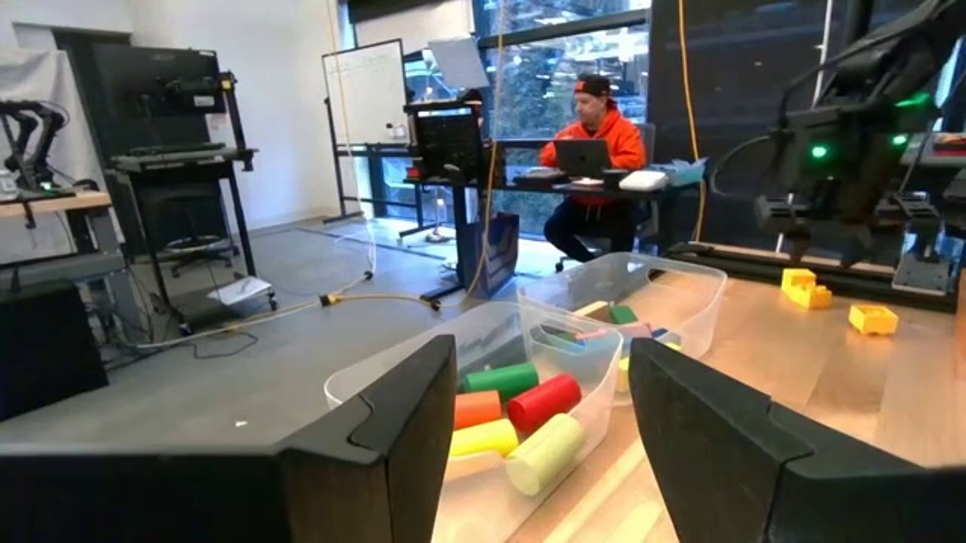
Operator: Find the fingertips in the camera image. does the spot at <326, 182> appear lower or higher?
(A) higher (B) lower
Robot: A
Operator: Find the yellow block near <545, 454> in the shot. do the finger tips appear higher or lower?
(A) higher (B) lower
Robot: A
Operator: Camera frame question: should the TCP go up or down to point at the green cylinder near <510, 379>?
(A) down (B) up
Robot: A
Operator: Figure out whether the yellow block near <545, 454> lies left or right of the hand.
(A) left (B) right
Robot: B
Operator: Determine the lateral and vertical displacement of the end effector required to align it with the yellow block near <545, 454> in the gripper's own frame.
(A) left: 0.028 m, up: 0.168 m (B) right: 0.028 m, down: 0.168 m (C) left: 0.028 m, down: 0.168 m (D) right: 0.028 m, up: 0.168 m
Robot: B
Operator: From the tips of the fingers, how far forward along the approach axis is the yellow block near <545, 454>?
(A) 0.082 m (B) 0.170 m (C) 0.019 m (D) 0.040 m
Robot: B
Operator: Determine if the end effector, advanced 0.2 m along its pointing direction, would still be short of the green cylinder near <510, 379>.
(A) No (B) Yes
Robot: B
